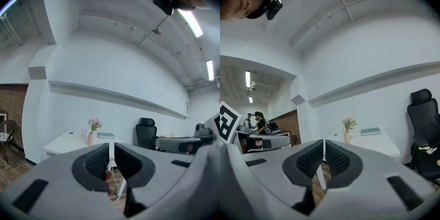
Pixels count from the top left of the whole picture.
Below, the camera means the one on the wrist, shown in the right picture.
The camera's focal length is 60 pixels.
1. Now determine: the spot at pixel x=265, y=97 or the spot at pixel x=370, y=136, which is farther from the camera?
The spot at pixel x=265, y=97
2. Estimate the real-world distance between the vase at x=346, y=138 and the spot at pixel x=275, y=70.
179.7 centimeters
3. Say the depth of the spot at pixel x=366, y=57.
75.0 centimeters
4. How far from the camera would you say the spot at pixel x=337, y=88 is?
101.4 centimeters
